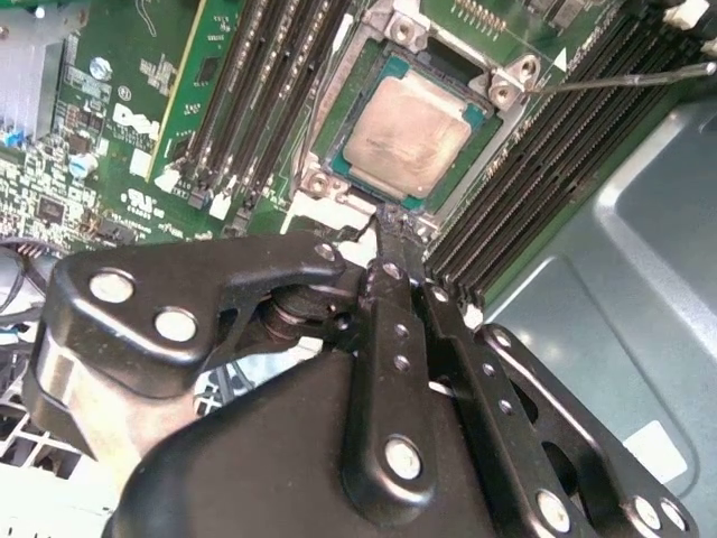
Seen from the camera, the cpu at pixel x=406, y=133 lies at a depth of 18.1 centimeters.
Relative to the camera, point x=456, y=246 sits at a depth of 22.0 centimeters.
Seen from the camera, point x=380, y=318 lies at a depth of 9.2 centimeters.
